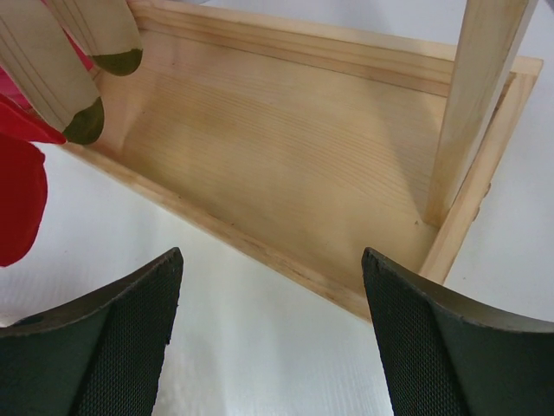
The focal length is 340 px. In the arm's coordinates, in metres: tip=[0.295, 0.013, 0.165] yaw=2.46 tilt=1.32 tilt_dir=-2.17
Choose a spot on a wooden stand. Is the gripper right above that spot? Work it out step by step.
Wooden stand: at (308, 142)
Going straight down, the gripper lands at: (318, 298)
Offset right in the image ≈ -0.008 m
Offset up in the image ≈ 0.164 m
Image right, in the arm's axes = (cos(yaw), sin(yaw)) = (cos(2.46), sin(2.46)) = (-0.777, 0.630)
Image up, in the arm's axes = (-sin(yaw), cos(yaw)) = (-0.630, -0.777)
Move = offset right × image right + offset up × image up = -0.008 × (-0.777, 0.630) + 0.164 × (-0.630, -0.777) = (-0.097, -0.132) m
New position = tip + move = (0.295, 0.013) + (-0.097, -0.132) = (0.198, -0.119) m
Distance to move = √((-0.097)² + (-0.132)²) = 0.164 m
Lined up (within 0.02 m)? 0.164 ≥ 0.02, so no
